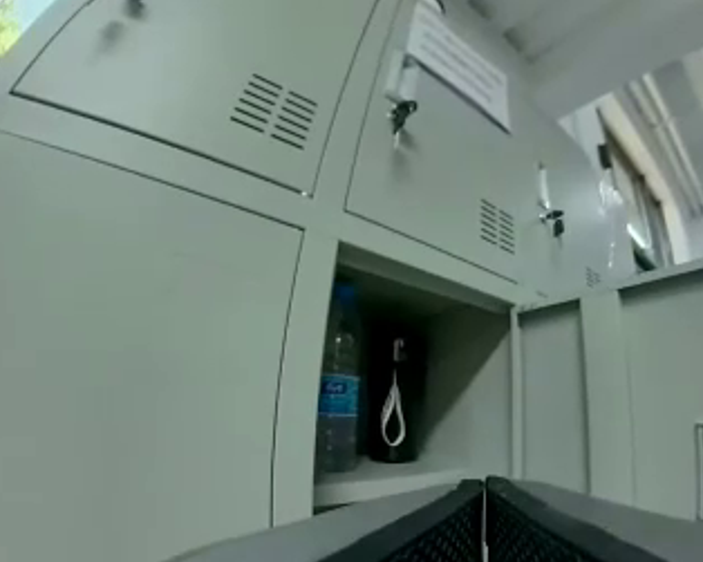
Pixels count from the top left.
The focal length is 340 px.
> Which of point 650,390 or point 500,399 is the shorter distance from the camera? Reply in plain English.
Pretty sure it's point 650,390.
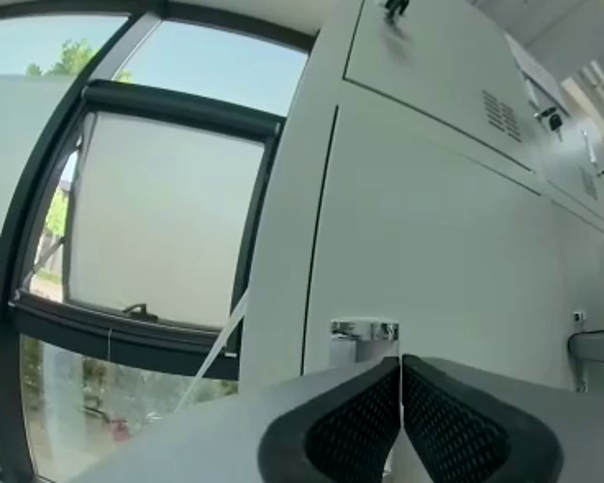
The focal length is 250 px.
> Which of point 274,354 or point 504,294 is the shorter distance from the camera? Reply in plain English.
Pretty sure it's point 274,354.
